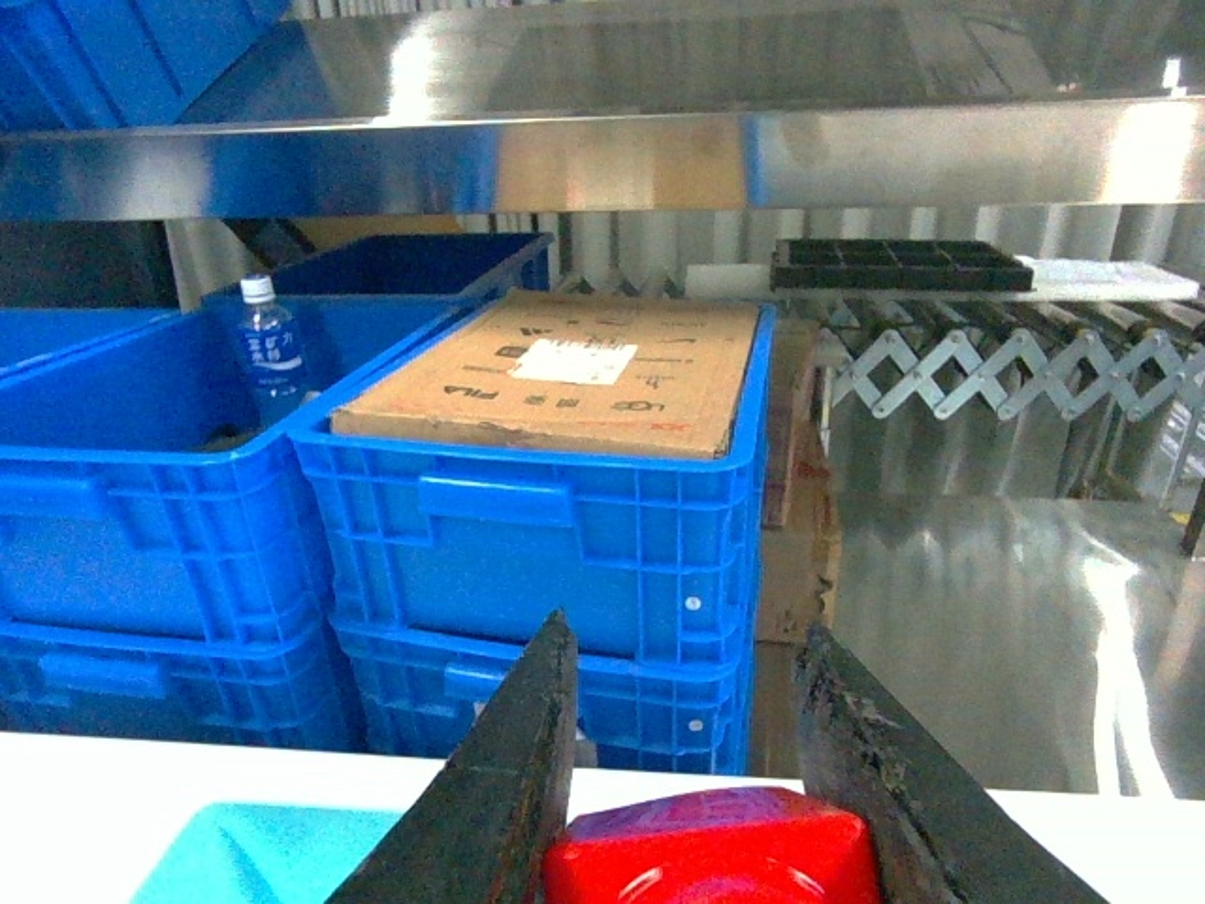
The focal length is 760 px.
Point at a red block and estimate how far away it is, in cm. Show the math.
Pixel: (706, 848)
Opposite edges: (556, 844), (872, 844)
Apparent size = 872 - 556 = 316 px
True size: about 3.2 cm
Depth = focal length * true size / apparent size = 760 * 3.2 / 316 = 7.7 cm
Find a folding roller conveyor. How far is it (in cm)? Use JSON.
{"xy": [1019, 343], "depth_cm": 127.9}
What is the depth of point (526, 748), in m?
0.07
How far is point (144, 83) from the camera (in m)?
0.76
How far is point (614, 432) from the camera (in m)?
0.52
